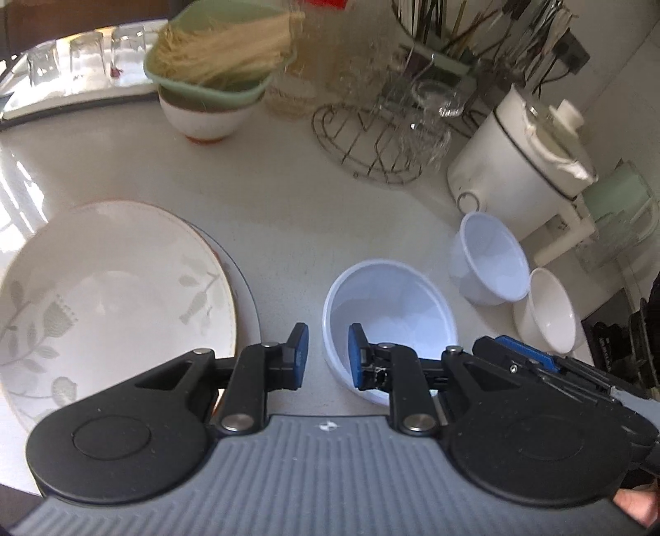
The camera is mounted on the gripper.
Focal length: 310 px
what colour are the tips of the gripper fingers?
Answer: the gripper fingertips are blue and black.
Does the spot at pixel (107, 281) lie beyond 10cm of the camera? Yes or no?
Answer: yes
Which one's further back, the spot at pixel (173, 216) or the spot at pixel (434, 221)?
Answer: spot at pixel (434, 221)
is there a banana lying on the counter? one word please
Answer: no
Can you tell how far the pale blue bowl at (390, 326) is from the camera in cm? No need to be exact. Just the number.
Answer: 27
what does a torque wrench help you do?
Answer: it lets you tighten a bolt or nut to a specific torque.
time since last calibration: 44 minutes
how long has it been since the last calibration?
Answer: 44 minutes
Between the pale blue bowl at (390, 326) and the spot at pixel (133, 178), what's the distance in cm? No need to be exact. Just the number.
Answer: 29
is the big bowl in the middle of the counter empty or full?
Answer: it's empty
